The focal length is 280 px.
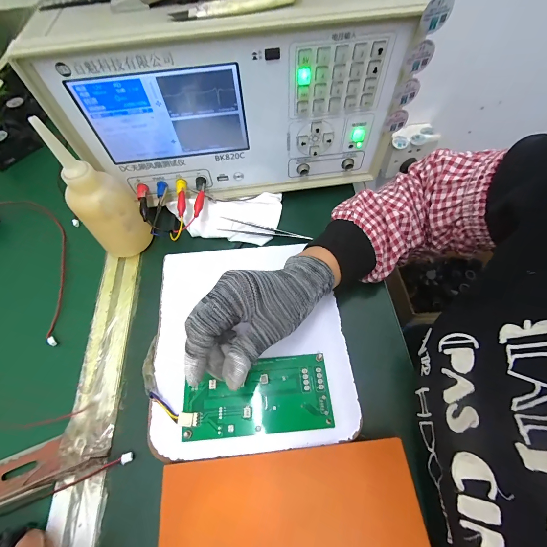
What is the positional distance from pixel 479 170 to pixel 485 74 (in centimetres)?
35.9

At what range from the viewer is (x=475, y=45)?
420 mm

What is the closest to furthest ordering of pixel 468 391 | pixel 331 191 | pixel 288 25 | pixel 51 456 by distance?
pixel 468 391 < pixel 288 25 < pixel 51 456 < pixel 331 191

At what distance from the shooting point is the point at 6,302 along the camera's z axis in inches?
17.28

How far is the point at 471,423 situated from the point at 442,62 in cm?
53.1

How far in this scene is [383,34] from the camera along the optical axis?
246mm

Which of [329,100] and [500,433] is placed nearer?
[500,433]

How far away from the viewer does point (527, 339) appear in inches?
7.12

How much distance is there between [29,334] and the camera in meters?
0.44

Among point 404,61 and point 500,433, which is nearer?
point 500,433

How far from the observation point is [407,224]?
0.971 ft

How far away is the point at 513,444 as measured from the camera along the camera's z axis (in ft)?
0.55

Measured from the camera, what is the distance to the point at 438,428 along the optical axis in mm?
209

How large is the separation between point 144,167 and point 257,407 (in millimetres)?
298

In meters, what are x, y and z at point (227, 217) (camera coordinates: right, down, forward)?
(-0.060, -0.073, 0.364)

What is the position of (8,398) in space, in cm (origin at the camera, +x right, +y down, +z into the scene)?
(-36.1, 17.1, 38.0)

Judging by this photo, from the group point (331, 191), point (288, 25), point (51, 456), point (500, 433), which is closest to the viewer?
point (500, 433)

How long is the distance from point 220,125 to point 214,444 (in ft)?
1.04

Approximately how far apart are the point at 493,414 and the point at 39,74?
0.44 m

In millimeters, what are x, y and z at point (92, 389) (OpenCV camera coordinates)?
(-183, 117, 282)

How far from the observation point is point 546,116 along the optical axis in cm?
52.5

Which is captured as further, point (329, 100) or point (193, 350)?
point (329, 100)

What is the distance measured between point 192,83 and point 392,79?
0.645ft
